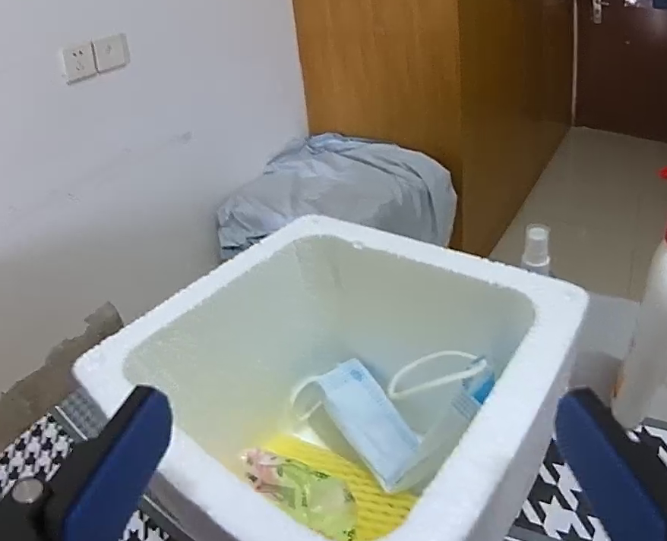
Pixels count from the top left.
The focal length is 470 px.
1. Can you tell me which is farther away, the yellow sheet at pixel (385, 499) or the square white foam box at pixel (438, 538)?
The yellow sheet, it's more distant.
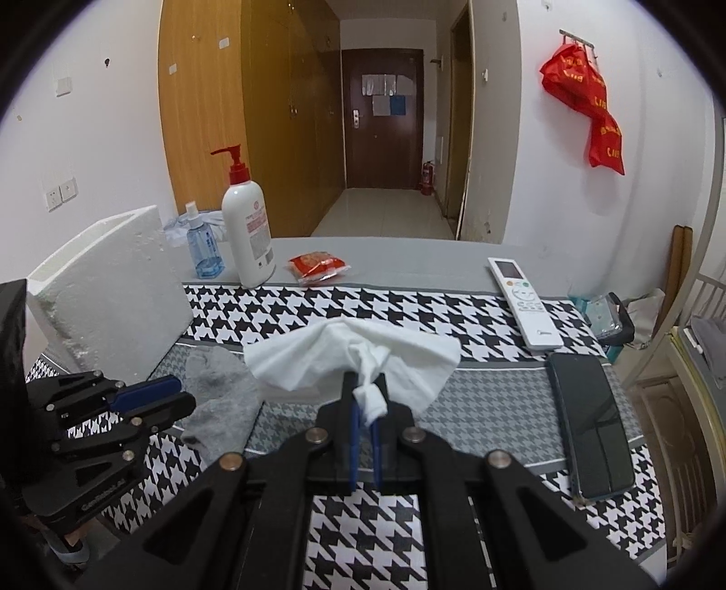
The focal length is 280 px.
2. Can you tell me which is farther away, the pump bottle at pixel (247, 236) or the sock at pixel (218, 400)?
The pump bottle, it's more distant.
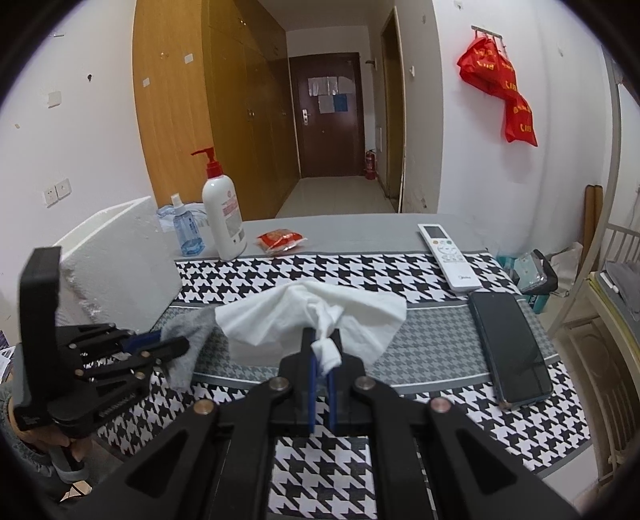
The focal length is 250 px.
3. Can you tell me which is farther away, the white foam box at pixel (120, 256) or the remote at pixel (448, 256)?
The remote, it's more distant.
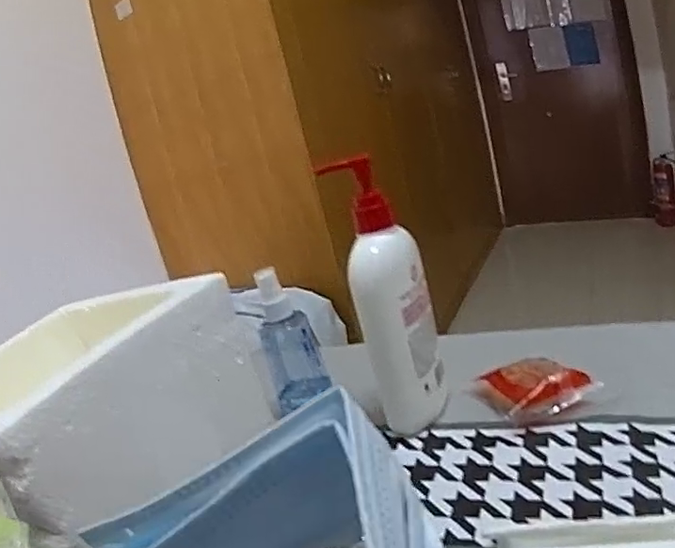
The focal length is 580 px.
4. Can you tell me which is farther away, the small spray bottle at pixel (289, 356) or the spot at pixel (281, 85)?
The spot at pixel (281, 85), it's more distant.
